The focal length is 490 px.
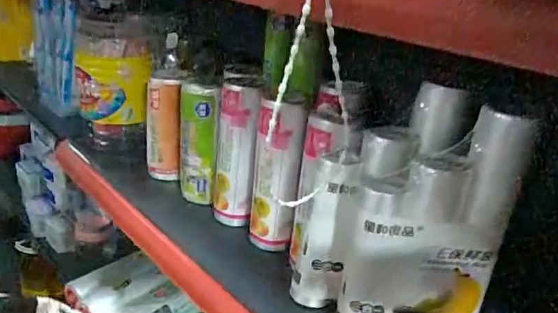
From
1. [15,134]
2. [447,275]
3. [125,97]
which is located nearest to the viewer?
[447,275]

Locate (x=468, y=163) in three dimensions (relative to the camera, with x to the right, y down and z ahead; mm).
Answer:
(161, 7, 443)

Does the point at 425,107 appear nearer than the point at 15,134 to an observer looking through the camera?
Yes

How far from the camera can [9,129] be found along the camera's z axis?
5.136 feet

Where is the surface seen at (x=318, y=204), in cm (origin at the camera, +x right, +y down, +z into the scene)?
(4.1, 5.1, 51.9)

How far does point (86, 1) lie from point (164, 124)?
21.00 inches

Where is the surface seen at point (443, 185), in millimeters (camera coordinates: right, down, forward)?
(141, 27, 444)

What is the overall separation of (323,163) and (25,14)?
1.16 m

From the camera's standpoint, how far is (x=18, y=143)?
1.55 m

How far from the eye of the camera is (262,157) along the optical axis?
626mm

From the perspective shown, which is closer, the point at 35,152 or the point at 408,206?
the point at 408,206

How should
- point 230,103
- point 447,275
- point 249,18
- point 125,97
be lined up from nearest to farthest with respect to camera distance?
point 447,275 < point 230,103 < point 249,18 < point 125,97

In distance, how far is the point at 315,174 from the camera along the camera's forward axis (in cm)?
52.4

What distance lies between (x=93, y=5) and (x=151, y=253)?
705 mm

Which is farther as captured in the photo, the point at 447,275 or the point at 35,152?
the point at 35,152

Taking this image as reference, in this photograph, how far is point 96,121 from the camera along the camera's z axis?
92.1 cm

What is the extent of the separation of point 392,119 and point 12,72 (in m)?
1.30

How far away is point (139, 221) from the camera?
2.286 feet

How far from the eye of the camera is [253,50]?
87.4 cm

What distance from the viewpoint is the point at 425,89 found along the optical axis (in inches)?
19.66

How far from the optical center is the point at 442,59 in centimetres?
47.2

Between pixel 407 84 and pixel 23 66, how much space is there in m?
1.28

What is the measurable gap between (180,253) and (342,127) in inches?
11.40
